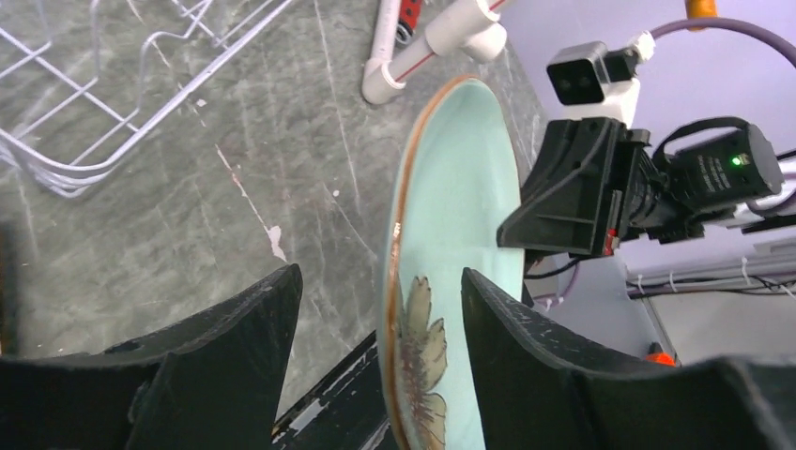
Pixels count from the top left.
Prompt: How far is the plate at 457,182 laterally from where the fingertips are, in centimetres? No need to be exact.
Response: Something like 4 cm to the right.

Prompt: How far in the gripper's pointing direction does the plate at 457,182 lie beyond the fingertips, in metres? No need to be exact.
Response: 0.08 m.

